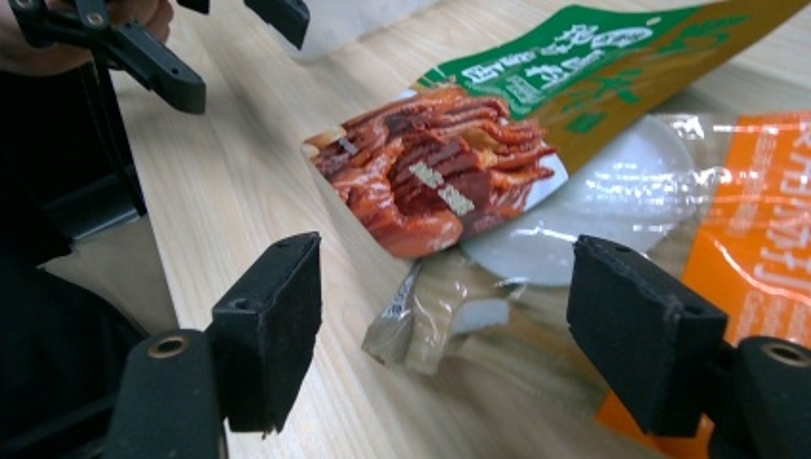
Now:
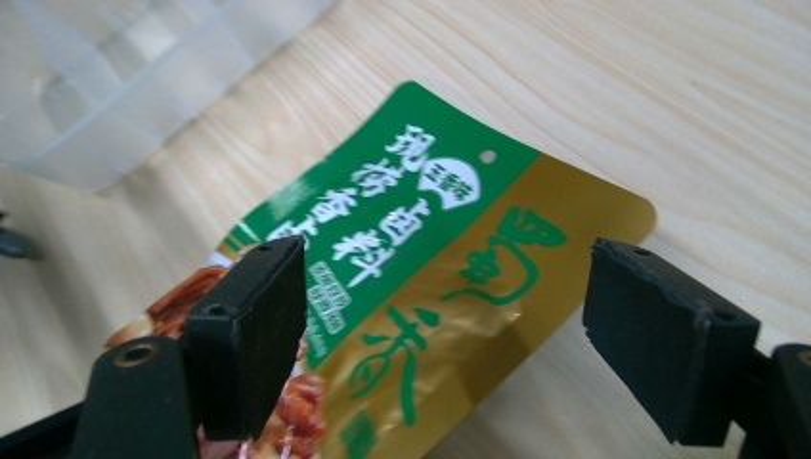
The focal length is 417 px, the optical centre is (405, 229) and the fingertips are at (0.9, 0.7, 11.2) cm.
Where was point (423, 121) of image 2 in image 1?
[588, 20]
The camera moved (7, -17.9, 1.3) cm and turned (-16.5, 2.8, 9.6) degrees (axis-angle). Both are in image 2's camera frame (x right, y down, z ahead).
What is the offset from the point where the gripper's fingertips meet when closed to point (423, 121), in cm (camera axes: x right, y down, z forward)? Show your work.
Match in image 1: (588, 20)
Lens distortion: small
Corrected for the turn = (588, 20) rotated by (16.5, -2.8, -9.6) degrees = (547, -189)
Disparity in y = -189 − 121 = -310 px
Pixels from centre = -189 − 229 = -418 px
Depth = (focal length × move down − pixels from centre × move ahead) ÷ disparity = (417 × (-17.9) − (-418) × 1.3) ÷ (-310) = (-7464.3 − (-543.4)) ÷ (-310) = -6920.9 ÷ (-310) = 22.3 cm
Right of the camera = (x − centre x) × depth ÷ focal length = (423 − 405) × 22.3 ÷ 417 = 1.0 cm
Down from the camera = (y − centre y) × depth ÷ focal length = (121 − 229) × 22.3 ÷ 417 = -5.8 cm
From the fingertips = (right, down, depth) − fingertips = (1.0, -5.8, 22.3) − (0.9, 0.7, 11.2) = (0.1, -6.5, 11.1) cm
Would closing now pinch that exact spot? no
